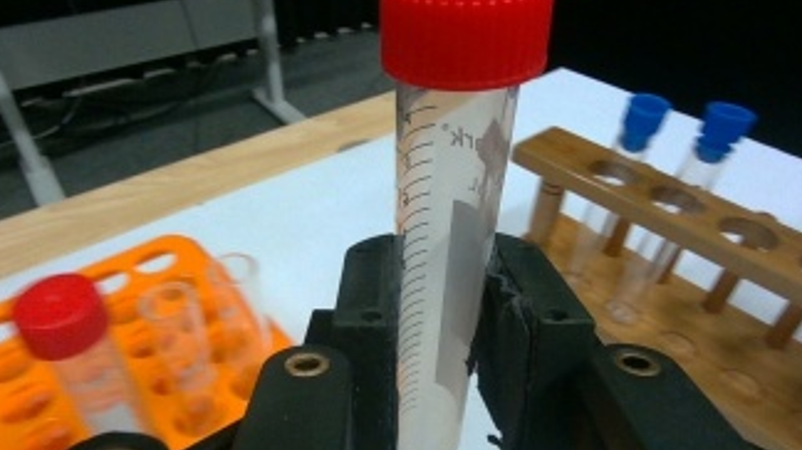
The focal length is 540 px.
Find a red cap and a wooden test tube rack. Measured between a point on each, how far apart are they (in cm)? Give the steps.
Red cap: pixel (466, 16), depth ≈ 5.8 cm
Wooden test tube rack: pixel (795, 396), depth ≈ 23.8 cm
Gap across the image ≈ 19.3 cm
Depth gap = 23.8 - 5.8 = 18.0 cm
Total distance = √(gap across the image² + depth gap²) = √(19.3² + 18.0²) = 26.4 cm
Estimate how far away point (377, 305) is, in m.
0.08
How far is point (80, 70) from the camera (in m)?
1.46
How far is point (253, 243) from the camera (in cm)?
33.5
